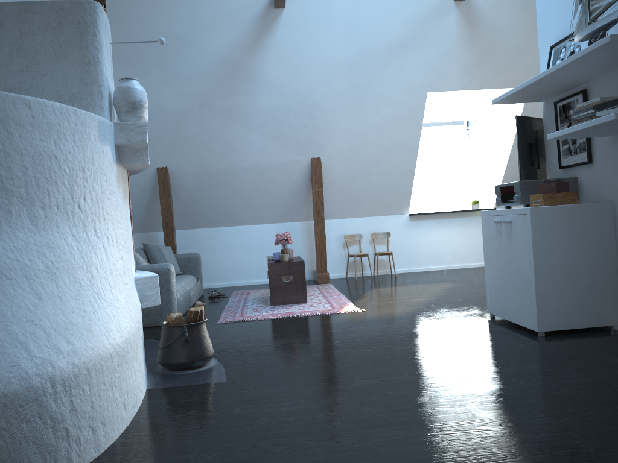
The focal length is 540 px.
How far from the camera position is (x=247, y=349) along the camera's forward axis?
4021mm

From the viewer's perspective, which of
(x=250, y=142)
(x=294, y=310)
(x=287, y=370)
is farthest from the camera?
(x=250, y=142)

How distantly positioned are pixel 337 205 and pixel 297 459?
6.50 m

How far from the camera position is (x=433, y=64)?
7.04m

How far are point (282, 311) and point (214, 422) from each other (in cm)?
313

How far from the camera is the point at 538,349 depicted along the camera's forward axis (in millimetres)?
3447

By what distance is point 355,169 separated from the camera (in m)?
8.03

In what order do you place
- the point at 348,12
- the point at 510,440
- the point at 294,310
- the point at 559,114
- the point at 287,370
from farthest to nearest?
1. the point at 348,12
2. the point at 294,310
3. the point at 559,114
4. the point at 287,370
5. the point at 510,440

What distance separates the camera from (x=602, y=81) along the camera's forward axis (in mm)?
3841

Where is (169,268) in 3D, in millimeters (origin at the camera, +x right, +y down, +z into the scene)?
(-1381, 369, 5315)

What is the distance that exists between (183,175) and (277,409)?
562cm

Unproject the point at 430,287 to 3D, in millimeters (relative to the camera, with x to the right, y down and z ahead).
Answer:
(1534, 708, 6785)

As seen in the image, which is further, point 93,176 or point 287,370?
point 287,370

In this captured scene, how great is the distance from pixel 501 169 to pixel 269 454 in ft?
24.0

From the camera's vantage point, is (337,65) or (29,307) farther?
(337,65)

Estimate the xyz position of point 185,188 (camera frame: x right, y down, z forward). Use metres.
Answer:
(-1.83, -0.63, 7.94)

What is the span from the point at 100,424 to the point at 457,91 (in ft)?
21.3

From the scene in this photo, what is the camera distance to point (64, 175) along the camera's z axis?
2.62 meters

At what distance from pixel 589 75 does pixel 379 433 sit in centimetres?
299

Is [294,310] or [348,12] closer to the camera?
[294,310]

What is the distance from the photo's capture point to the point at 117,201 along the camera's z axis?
123 inches

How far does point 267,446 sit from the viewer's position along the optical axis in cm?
224

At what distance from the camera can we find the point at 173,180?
25.6 feet
